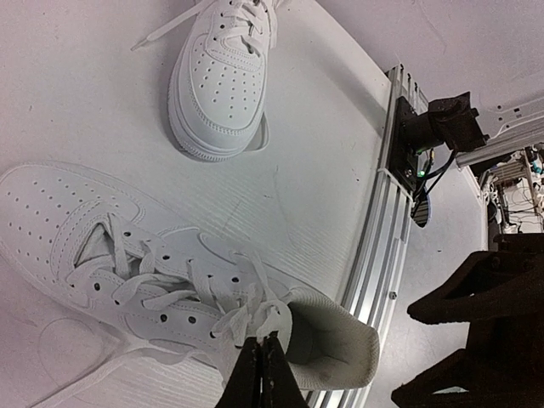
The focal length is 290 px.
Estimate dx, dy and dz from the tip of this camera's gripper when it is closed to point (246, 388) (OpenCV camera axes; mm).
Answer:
(-5, -4, -31)

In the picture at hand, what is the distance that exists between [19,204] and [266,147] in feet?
0.779

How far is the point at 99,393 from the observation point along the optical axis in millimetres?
163

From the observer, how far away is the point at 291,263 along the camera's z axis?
0.957 feet

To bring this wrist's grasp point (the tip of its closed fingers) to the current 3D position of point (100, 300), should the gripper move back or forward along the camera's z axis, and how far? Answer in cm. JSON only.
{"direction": "forward", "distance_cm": 3.3}

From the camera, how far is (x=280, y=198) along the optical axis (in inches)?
11.89

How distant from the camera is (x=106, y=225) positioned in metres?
0.142

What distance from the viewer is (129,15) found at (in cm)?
24.5

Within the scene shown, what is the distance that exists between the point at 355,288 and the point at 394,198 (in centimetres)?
16.3

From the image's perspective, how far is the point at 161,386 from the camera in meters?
0.192

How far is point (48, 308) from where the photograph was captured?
0.161 meters

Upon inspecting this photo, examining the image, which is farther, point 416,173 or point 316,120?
point 416,173

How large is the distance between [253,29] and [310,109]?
0.154 metres

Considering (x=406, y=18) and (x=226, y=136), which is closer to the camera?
(x=226, y=136)

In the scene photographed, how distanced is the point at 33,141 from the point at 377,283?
40.3 centimetres

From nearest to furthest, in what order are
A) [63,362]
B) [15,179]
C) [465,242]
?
[15,179], [63,362], [465,242]

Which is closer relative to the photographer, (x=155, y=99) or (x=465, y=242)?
(x=155, y=99)

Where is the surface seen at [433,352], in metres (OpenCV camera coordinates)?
(0.304, 0.276, 0.408)

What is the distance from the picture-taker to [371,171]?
41.1cm

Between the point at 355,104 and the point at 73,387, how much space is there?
1.626ft

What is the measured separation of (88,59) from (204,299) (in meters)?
0.237

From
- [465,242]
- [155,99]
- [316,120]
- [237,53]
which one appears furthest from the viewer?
[465,242]

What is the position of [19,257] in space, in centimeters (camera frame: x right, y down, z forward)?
(-13.2, 3.2, 11.6)

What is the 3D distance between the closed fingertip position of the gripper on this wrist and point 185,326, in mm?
54

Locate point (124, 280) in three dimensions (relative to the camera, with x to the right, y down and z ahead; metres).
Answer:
(-0.072, 0.042, 0.133)

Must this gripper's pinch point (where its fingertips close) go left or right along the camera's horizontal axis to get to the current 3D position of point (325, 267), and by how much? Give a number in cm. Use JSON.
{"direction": "right", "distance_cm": 6.9}

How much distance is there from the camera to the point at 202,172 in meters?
0.258
